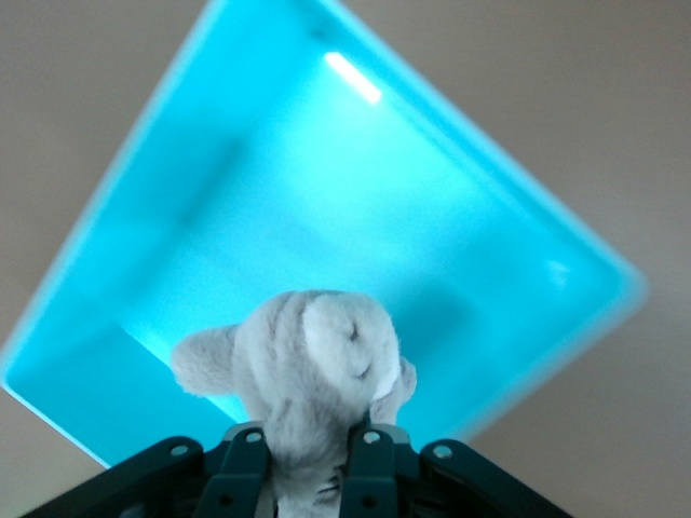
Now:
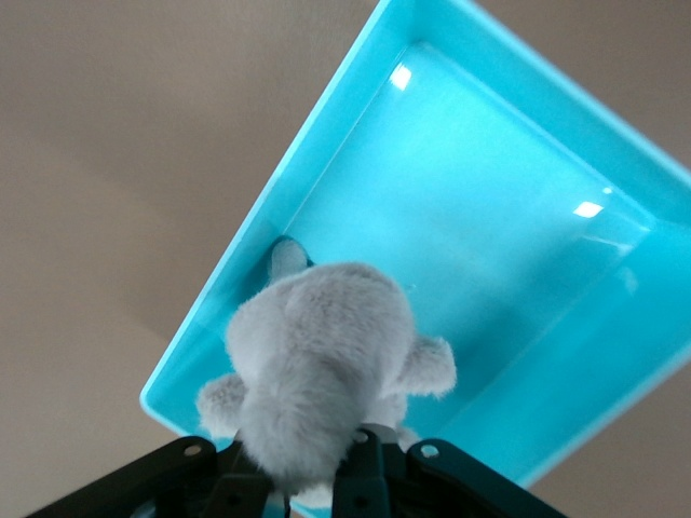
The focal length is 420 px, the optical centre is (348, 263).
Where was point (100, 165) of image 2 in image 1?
out of view
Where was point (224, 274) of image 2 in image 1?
[87, 250]
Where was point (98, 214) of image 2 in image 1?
out of view
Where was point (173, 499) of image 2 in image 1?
on the gripper
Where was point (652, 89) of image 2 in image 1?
[549, 104]
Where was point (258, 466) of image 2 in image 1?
on the gripper
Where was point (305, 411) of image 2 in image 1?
moved
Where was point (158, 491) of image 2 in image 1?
on the gripper
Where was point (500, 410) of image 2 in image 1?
hidden
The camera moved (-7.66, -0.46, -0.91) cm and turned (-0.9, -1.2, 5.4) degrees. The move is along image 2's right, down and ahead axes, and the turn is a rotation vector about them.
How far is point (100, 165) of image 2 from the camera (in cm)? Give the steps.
In image 1: out of view, so can't triangulate
Estimated depth ≈ 35.3 cm
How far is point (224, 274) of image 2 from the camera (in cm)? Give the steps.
In image 1: (87, 250)
Lens distortion: small
Corrected for the turn = (87, 250) rotated by (0.9, 1.2, -5.4) degrees = (99, 268)
Shift in x = 99 − 224 = -125 px
Pixels from centre = 99 − 348 = -249 px
Depth = (focal length × move right − pixels from centre × move ahead) / shift = (420 × (-7.66) − (-249) × (-0.91)) / (-125) = (-3217.2 − 226.59) / (-125) = -3443.79 / (-125) = 27.6 cm
